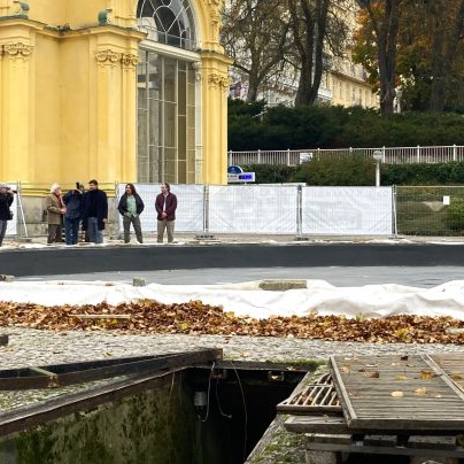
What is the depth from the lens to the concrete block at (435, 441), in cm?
507.4
